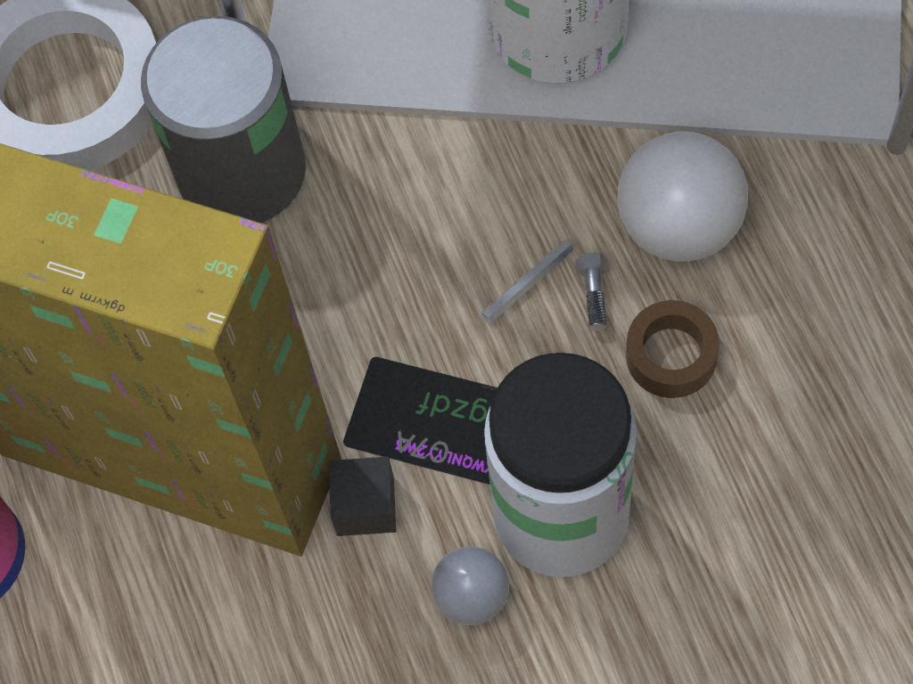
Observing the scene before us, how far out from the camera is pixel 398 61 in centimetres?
113.8

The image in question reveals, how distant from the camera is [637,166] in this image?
104.2 cm

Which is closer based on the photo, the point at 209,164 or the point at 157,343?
the point at 157,343

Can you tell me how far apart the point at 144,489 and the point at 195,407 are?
0.176m

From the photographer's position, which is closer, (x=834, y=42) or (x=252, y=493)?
(x=252, y=493)

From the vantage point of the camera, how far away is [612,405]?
0.899 m

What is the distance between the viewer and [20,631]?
102.1cm

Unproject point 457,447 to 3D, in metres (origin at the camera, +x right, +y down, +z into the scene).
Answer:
(0.001, 0.056, 1.048)

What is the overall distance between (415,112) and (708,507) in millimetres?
287

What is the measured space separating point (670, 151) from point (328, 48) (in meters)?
0.227

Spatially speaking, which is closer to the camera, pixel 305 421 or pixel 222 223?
pixel 222 223

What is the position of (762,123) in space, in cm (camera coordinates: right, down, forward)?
(17.3, -12.3, 110.9)

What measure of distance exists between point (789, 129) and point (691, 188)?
0.110 meters

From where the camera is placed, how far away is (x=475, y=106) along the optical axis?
44.21 inches

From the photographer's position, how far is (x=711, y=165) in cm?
103.1

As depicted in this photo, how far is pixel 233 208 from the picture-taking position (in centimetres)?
108.2

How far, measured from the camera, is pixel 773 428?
104.3 cm
